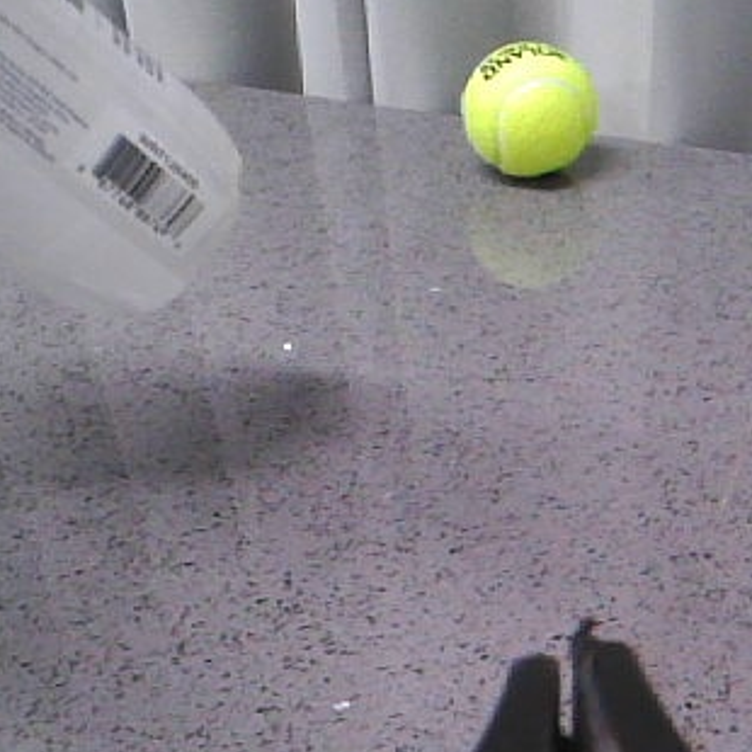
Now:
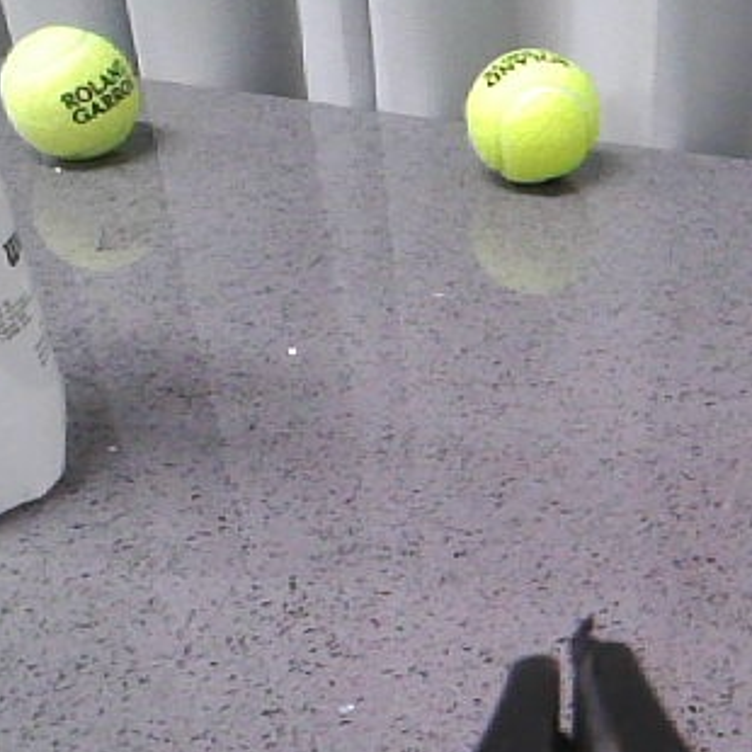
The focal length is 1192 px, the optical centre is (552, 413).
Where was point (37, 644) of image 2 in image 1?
[30, 640]
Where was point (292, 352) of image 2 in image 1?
[287, 348]
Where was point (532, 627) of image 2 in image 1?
[528, 623]
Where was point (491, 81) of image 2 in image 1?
[487, 74]
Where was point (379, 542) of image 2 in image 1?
[375, 538]
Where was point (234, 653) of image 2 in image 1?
[228, 650]
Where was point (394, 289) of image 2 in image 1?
[390, 284]
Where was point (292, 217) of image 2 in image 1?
[287, 211]
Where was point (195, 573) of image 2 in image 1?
[189, 570]
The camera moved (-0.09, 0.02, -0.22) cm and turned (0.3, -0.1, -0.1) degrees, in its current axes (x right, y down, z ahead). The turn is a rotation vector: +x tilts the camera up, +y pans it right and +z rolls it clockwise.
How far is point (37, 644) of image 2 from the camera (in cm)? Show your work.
In image 1: (30, 640)
Lens distortion: small
Without the rotation = (30, 640) rotated by (-0.3, 0.1, 0.1) degrees = (32, 645)
Parallax in x = 32 − 37 = -5 px, too small to triangulate
Estimated depth ≈ 35.0 cm
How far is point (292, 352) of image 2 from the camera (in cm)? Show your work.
In image 1: (287, 348)
Lens distortion: small
Without the rotation = (287, 348) rotated by (-0.3, 0.1, 0.1) degrees = (289, 354)
Parallax in x = 289 − 292 = -3 px, too small to triangulate
Estimated depth ≈ 48.5 cm
